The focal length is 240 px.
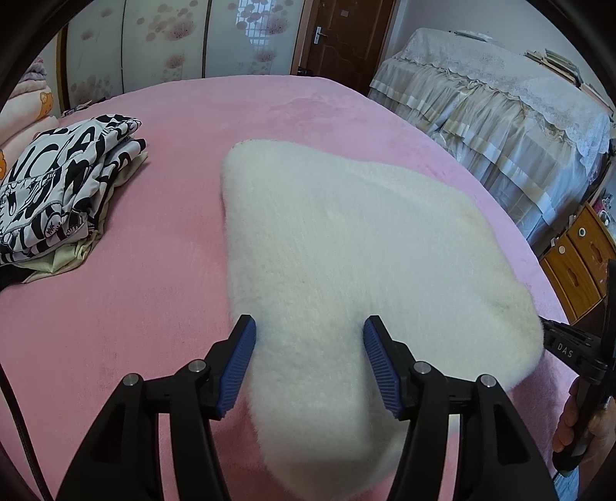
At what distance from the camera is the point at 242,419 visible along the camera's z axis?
0.126 metres

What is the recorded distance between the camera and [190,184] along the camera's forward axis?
10.90 inches

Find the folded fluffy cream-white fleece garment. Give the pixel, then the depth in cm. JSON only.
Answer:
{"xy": [347, 251], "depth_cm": 15.7}

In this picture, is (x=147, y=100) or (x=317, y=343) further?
(x=147, y=100)

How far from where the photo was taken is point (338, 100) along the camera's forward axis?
675mm

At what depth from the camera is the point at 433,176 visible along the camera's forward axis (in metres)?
0.387

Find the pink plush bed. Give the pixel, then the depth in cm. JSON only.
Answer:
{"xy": [154, 289], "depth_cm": 17.4}

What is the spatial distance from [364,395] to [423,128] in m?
1.326

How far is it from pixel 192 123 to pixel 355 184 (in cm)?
43.9

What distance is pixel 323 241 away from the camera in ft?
0.515

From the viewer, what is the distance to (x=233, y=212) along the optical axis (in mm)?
180

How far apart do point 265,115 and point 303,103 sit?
0.177m

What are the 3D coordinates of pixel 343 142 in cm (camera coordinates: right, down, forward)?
(7.1, -23.1, 41.5)

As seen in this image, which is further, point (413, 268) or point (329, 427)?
point (413, 268)

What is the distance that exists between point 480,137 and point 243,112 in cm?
97.8

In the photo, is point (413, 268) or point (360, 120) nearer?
point (413, 268)

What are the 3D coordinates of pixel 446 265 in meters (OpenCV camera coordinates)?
(0.118, 0.003, 0.176)

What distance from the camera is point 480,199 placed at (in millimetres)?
384

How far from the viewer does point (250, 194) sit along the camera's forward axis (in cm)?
18.3
